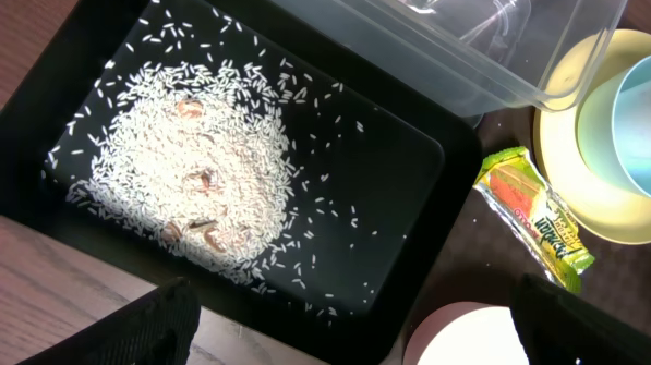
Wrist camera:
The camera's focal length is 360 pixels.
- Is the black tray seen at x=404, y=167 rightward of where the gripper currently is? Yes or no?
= yes
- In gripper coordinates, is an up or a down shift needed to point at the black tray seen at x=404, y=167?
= down
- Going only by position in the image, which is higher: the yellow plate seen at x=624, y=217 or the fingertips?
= the yellow plate seen at x=624, y=217
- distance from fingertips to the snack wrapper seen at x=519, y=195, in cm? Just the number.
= 24.5
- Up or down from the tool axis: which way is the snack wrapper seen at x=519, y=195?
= down
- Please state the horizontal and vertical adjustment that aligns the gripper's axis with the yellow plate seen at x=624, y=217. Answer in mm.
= 247 right, then 106 down
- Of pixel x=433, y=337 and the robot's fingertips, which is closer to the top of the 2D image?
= the robot's fingertips
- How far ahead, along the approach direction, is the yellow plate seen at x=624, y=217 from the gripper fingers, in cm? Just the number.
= 19.6
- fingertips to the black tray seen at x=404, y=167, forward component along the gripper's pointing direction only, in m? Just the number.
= 0.183
